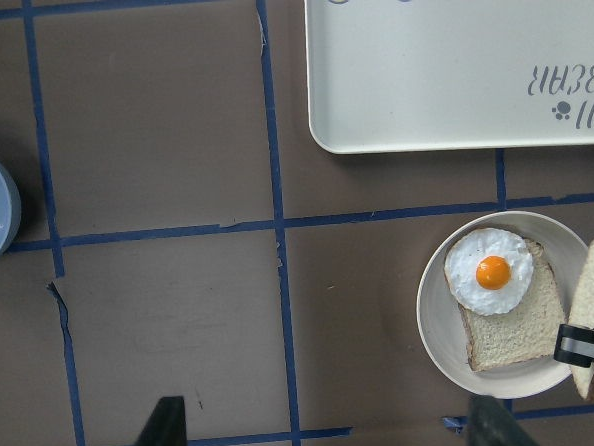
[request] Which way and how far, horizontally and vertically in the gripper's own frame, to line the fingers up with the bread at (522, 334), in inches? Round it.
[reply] 9 in to the right / 3 in down.
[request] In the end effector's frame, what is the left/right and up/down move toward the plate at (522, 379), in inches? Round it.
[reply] 9 in to the right / 5 in down.
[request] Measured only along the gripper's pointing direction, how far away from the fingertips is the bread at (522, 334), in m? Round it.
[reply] About 0.33 m.
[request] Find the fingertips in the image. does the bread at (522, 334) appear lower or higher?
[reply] Higher.
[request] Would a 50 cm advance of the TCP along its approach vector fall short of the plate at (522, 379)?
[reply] No.
